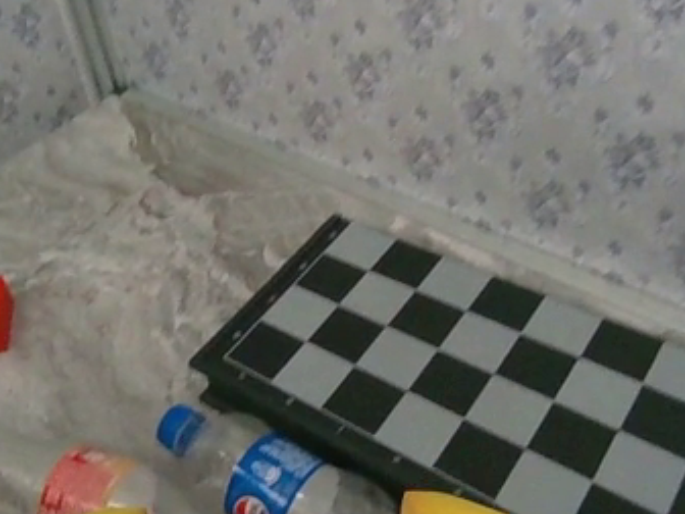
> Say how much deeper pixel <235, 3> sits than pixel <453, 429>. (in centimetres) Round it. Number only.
23
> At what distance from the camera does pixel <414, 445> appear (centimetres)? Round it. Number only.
48
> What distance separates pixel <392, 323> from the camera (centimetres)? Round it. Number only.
55
